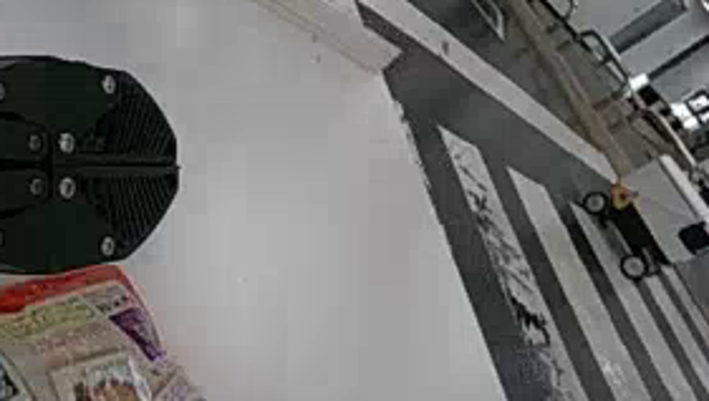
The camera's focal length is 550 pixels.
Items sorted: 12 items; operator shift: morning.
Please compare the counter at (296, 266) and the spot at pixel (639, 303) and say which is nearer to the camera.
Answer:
counter at (296, 266)
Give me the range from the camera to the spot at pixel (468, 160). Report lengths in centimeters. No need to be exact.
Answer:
309
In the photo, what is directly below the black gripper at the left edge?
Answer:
A colourful printed package with some red on it is directly below the gripper.
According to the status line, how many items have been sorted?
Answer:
The status line states that 12 items have been sorted.
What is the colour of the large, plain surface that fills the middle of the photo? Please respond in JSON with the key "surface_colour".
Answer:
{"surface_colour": "white"}
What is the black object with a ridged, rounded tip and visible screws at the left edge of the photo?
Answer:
It appears to be the gripper of the robot or hand-held device carrying the camera.
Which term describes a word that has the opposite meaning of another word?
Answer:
An antonym
